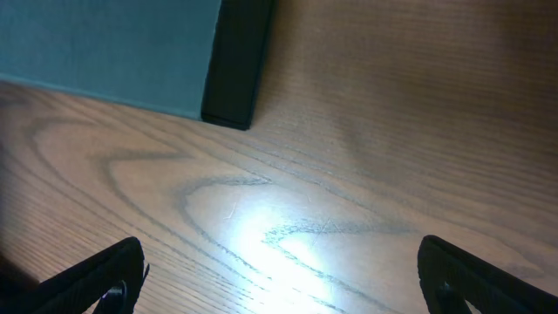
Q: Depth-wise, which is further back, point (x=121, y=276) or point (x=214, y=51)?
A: Point (x=214, y=51).
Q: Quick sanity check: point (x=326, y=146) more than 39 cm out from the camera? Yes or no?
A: No.
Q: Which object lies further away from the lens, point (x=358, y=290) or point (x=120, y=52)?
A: Point (x=358, y=290).
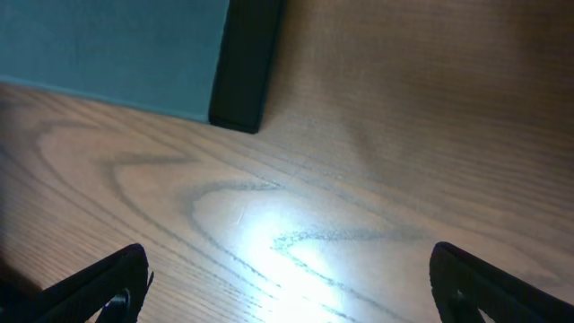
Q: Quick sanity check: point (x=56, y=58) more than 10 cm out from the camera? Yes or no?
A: Yes.
